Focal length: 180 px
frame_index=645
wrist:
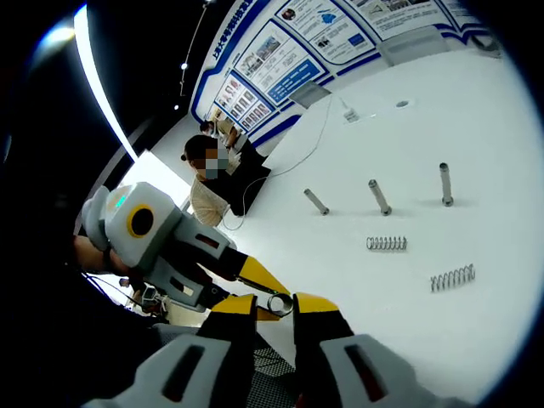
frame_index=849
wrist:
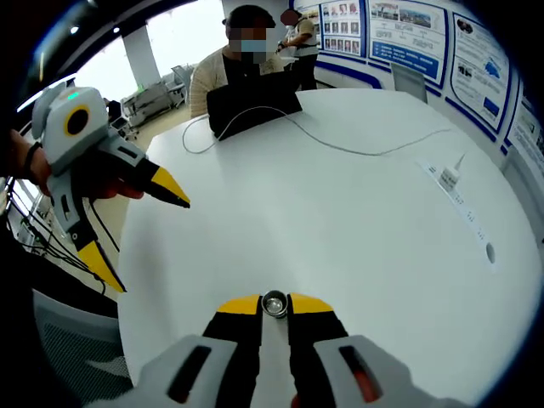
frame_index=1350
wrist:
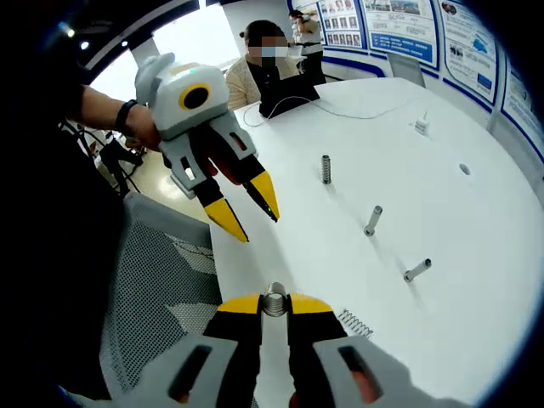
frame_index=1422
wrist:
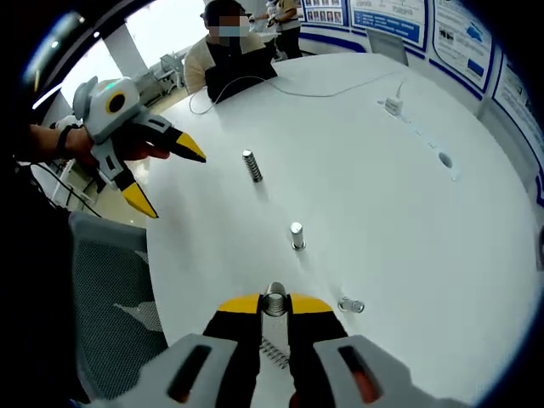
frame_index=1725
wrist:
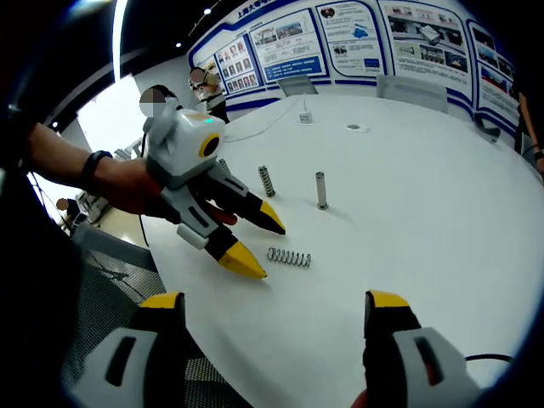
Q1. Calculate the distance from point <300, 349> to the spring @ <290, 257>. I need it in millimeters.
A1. 112

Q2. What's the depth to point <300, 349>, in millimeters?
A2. 133

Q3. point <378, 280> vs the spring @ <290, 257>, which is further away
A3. spring @ <290, 257>

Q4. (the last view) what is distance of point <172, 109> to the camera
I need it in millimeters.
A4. 119

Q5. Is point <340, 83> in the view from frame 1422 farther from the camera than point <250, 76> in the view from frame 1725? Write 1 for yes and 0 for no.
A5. 0

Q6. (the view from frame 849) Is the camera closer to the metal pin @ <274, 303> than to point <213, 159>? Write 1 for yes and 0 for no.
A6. 1

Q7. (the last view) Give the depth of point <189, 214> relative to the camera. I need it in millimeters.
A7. 153

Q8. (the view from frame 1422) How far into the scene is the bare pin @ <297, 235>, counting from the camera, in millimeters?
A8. 171

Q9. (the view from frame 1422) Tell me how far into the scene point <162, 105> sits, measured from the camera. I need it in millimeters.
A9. 2544

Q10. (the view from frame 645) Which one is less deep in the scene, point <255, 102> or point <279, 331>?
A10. point <279, 331>

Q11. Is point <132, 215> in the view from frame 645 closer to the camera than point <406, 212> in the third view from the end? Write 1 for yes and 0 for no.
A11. 1

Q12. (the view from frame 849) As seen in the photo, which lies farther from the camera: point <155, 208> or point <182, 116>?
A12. point <182, 116>

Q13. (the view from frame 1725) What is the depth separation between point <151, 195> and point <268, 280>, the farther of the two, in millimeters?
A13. 47

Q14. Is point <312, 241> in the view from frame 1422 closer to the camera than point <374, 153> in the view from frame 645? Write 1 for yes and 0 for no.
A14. 1

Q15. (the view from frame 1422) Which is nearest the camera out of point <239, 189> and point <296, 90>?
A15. point <239, 189>

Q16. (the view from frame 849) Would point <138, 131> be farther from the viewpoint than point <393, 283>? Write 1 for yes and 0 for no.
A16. 1

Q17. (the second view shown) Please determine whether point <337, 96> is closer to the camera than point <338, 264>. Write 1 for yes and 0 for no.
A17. 0

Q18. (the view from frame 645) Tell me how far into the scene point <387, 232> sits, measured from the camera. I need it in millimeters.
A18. 198

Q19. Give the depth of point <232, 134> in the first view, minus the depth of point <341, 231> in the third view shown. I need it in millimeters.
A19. 1952

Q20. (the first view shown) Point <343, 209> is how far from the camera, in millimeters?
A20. 285

